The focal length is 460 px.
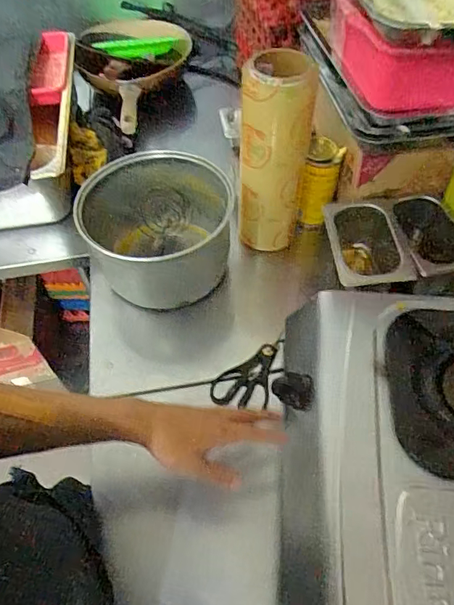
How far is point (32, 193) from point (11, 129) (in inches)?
6.94

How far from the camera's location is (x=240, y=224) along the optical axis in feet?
2.673

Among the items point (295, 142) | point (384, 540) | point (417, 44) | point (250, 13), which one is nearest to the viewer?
point (384, 540)

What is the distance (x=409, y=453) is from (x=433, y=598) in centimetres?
13.6

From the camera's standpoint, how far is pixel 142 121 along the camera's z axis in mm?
1097

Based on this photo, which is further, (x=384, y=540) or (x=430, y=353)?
(x=430, y=353)

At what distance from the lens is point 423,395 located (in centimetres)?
55.0

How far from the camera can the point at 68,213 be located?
0.914 metres

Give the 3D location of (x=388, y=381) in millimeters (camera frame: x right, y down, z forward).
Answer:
(195, 95, 558)

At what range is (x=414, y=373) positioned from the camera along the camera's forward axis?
565mm

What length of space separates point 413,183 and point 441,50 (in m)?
0.220

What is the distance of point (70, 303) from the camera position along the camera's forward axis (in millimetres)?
1513

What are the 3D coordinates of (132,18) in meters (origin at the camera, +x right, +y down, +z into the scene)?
(-0.247, -0.742, 1.208)

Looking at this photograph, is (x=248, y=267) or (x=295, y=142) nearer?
(x=295, y=142)

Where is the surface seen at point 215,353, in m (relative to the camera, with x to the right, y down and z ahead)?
(-0.021, 0.094, 0.856)

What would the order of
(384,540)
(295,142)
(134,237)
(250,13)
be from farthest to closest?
(250,13) > (134,237) > (295,142) > (384,540)

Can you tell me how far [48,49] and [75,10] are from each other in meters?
0.278

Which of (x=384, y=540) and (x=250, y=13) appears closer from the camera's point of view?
(x=384, y=540)

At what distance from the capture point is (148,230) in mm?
850

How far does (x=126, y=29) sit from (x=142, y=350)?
34.90 inches

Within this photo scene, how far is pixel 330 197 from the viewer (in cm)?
80.5

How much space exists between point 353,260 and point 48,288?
1.027 metres

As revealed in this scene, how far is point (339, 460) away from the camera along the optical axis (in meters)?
0.540
